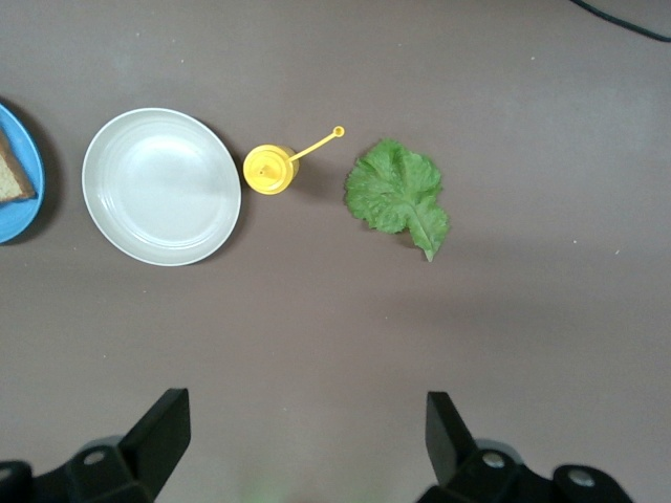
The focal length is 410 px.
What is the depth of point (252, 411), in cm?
62.6
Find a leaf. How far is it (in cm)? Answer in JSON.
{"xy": [392, 186], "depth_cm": 52.4}
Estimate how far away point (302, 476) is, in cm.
66.1
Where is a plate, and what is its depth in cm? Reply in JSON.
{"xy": [159, 175], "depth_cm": 52.3}
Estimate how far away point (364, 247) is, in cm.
55.9
